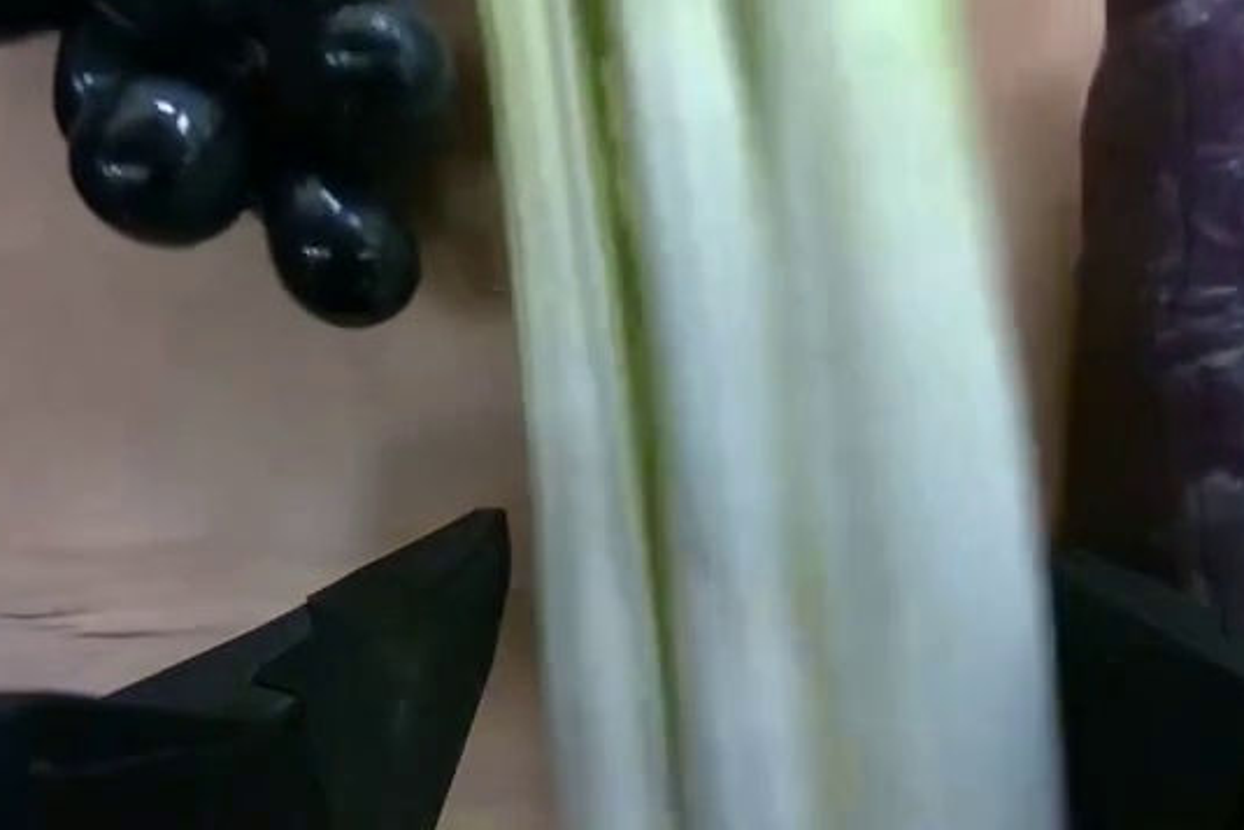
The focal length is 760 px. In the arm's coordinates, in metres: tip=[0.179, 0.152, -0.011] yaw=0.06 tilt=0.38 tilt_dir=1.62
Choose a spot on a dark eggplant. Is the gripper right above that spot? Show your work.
Dark eggplant: pixel (1226, 342)
Where the gripper would land: (753, 548)
Offset right in the picture: about 0.054 m
Offset up in the picture: about 0.027 m
Picture right, in the arm's axes = (cos(yaw), sin(yaw)) = (cos(0.06), sin(0.06)) = (0.998, 0.060)
Picture up, in the arm's axes = (-sin(yaw), cos(yaw)) = (-0.060, 0.998)
Move = offset right * picture right + offset up * picture up = 0.054 * (0.998, 0.060) + 0.027 * (-0.060, 0.998) = (0.052, 0.030) m
Target = tip + move = (0.179, 0.152) + (0.052, 0.030) = (0.231, 0.182) m
Length of the move = sqrt(0.052^2 + 0.030^2) = 0.060 m
Lined up (within 0.02 m)? 0.060 >= 0.02, so no
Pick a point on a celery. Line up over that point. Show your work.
Celery: pixel (773, 342)
Where the gripper would land: (753, 548)
Offset right in the picture: about 0.000 m
Offset up in the picture: about 0.027 m
Picture right, in the arm's axes = (cos(yaw), sin(yaw)) = (cos(0.06), sin(0.06)) = (0.998, 0.060)
Picture up, in the arm's axes = (-sin(yaw), cos(yaw)) = (-0.060, 0.998)
Move = offset right * picture right + offset up * picture up = 0.000 * (0.998, 0.060) + 0.027 * (-0.060, 0.998) = (-0.002, 0.027) m
Target = tip + move = (0.179, 0.152) + (-0.002, 0.027) = (0.177, 0.179) m
Length of the move = sqrt((-0.002)^2 + 0.027^2) = 0.027 m
Lined up before moving (within 0.02 m)? 0.027 >= 0.02, so no
